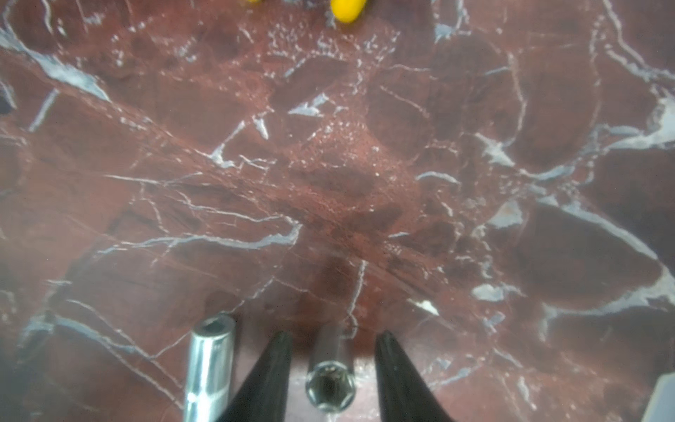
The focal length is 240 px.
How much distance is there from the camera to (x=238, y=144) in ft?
0.34

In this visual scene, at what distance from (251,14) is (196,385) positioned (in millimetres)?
142

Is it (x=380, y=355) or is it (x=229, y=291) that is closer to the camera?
(x=380, y=355)

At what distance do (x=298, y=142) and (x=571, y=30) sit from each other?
0.12 m

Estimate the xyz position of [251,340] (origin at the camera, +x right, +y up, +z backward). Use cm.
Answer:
(-3.6, -5.6, -10.8)

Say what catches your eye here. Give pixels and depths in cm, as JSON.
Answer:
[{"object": "socket", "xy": [331, 382], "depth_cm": 8.3}]

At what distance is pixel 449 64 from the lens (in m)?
0.10

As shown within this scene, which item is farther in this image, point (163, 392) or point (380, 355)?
point (163, 392)

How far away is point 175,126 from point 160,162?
16 millimetres

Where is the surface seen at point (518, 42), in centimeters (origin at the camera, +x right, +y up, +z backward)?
(7.5, 6.2, -9.5)

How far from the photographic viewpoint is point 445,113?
98 mm

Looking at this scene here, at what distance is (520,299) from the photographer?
10.2 centimetres

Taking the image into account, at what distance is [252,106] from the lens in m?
0.10

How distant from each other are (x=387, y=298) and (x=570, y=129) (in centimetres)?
9.9

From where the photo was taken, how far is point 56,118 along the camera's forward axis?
0.10 m

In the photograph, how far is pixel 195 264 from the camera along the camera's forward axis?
0.349 feet

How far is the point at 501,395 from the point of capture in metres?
0.10
